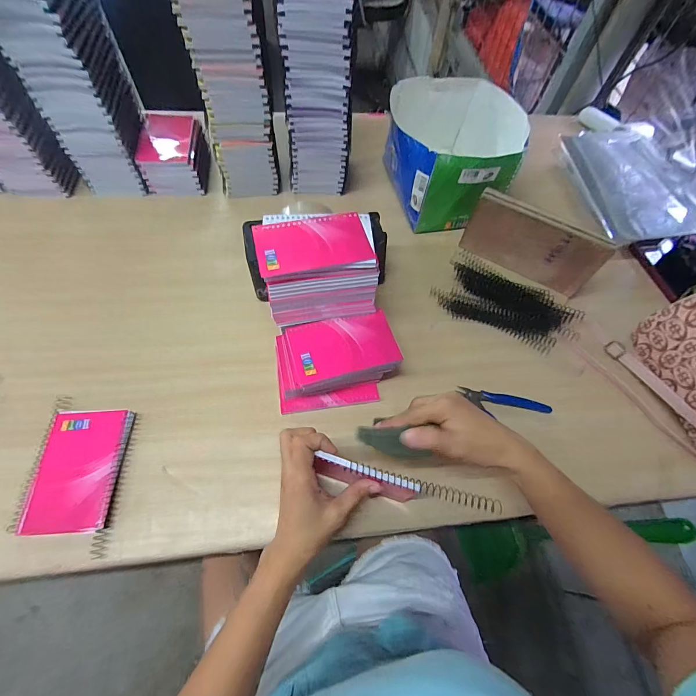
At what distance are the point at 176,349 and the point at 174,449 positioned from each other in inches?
5.83

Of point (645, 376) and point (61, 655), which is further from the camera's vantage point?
point (61, 655)

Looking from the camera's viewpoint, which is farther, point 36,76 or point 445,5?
point 445,5

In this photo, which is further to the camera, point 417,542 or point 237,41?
point 417,542

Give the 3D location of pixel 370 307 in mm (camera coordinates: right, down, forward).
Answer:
(30, -54, 455)

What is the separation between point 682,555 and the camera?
736 mm

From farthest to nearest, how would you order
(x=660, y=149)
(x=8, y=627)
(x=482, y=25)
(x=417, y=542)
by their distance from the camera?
(x=482, y=25) → (x=8, y=627) → (x=660, y=149) → (x=417, y=542)

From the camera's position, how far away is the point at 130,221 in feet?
2.000

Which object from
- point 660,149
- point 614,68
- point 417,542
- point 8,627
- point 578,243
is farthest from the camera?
point 8,627

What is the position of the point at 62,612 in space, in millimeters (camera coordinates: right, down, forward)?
(-881, 815, 1069)

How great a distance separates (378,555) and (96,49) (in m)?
0.873

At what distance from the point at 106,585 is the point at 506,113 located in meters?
1.663

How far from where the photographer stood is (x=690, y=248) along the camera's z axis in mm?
588

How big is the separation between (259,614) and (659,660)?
1.096 feet

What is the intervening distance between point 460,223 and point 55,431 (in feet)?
2.211

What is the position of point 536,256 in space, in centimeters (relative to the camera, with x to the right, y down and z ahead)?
(29.5, -14.3, 54.2)

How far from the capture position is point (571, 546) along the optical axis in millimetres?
337

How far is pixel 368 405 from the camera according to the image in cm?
45.8

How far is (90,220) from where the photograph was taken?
0.601 meters

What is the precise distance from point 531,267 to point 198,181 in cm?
59.4

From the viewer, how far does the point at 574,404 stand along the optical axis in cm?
48.0

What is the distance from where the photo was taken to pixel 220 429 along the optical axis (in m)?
0.438

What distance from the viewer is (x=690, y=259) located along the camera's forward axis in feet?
1.962
